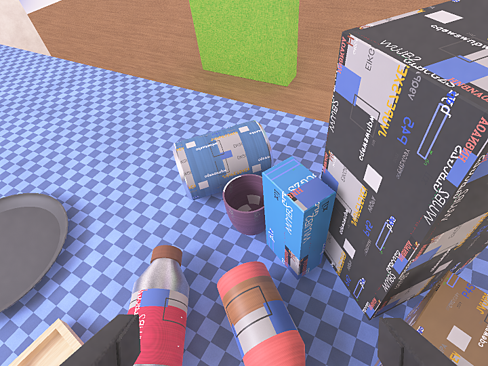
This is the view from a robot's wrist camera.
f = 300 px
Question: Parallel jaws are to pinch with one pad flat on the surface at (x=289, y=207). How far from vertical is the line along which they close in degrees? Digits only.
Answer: 90

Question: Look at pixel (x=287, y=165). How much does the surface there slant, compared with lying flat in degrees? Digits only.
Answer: 0

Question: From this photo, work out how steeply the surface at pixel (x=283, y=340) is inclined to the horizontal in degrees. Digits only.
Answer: 20

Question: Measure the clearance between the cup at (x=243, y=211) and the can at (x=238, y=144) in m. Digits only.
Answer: 0.012

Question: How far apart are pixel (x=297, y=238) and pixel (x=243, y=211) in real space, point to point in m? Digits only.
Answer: 0.117

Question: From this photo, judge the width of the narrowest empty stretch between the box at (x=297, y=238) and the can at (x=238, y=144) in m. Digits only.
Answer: 0.067

